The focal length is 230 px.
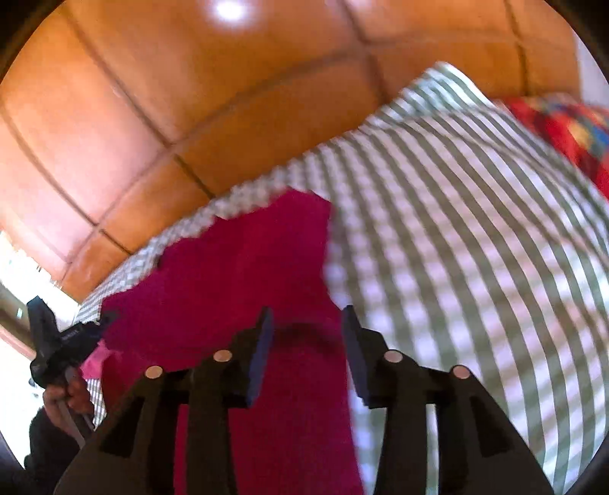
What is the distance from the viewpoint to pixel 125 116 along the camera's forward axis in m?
0.325

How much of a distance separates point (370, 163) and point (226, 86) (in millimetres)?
300

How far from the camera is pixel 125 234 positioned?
1.855 ft

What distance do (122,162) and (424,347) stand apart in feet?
2.157

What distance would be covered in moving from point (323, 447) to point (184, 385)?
12.4 centimetres

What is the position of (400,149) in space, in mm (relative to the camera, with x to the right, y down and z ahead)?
(132, -149, 284)

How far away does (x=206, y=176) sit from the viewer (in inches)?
18.65

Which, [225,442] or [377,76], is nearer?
[225,442]

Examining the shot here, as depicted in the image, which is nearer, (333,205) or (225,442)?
(225,442)

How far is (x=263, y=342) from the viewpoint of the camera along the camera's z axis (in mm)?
96

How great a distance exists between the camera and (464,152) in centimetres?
23.2

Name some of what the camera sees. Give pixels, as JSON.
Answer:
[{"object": "cloth", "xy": [247, 266]}]

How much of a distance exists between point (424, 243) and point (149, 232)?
2.210ft

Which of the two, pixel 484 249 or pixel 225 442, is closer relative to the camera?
pixel 225 442

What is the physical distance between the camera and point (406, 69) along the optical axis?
31.3cm

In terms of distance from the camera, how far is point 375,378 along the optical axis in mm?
71

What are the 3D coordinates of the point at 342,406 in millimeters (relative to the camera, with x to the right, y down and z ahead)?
(27, 108, 147)

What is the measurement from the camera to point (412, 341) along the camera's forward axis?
15.6 centimetres
